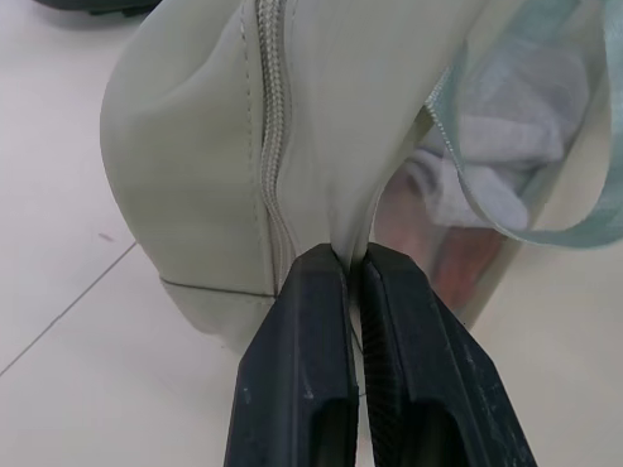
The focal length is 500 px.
quick q: the zipper at (274, 111) farther from cam than the point at (527, 160)? Answer yes or no. Not visible? Then just say "none". no
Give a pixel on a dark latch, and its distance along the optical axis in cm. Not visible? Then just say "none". none
Could you estimate how far the point at (191, 143) is from the camera (cm)? Roughly is fine. 12 cm
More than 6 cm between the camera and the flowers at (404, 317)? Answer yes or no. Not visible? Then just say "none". none
